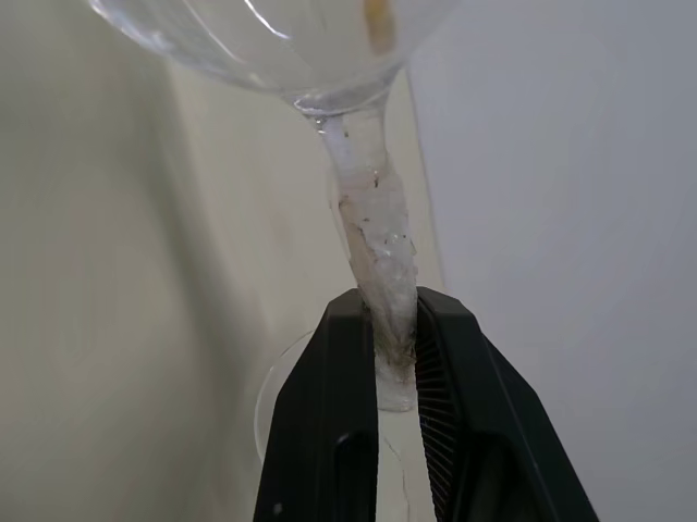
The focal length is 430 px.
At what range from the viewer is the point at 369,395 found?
0.205 feet

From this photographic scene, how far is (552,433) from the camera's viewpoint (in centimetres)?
6.1

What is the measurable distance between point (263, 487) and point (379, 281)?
39 mm

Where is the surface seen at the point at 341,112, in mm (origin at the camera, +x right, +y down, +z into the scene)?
(0, -25, 70)

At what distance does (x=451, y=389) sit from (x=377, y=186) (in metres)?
0.036

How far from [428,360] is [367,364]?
15mm

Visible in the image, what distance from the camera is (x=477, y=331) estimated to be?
73mm

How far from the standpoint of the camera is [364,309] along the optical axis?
3.17 inches

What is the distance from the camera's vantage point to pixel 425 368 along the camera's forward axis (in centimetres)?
7.7

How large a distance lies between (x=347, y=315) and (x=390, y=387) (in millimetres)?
30

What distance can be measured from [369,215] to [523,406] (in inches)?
1.53

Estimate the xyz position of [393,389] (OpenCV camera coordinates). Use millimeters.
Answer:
(12, 29, 97)

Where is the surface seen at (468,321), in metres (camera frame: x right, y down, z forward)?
(0.022, 0.011, 0.075)

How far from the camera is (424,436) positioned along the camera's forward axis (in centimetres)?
8.0

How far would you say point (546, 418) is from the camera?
0.063 metres

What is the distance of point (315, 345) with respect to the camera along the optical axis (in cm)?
7.3

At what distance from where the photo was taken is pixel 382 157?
7.4cm
